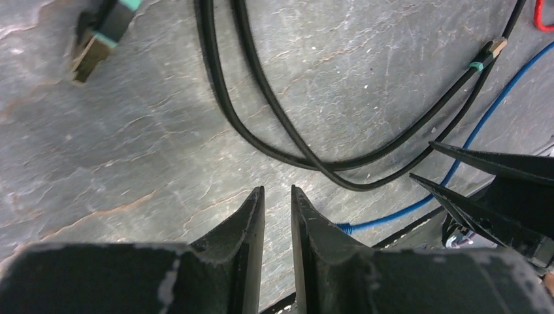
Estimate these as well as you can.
The depth of pixel (283,290) minus the depth of pixel (376,82) comes out to 7 centimetres.
The distance of pixel (283,290) from pixel (367,74) is about 23 centimetres.
Looking at pixel (399,144) and pixel (362,78), the camera sits closer to pixel (362,78).
Comparing pixel (370,96) and pixel (227,115), the more distant object is pixel (370,96).
Pixel (227,115) and pixel (370,96) are 12 centimetres apart.
Pixel (367,74) has a depth from the camera of 22 centimetres.
The direct distance between pixel (376,82) and pixel (399,144) works out to 8 centimetres.
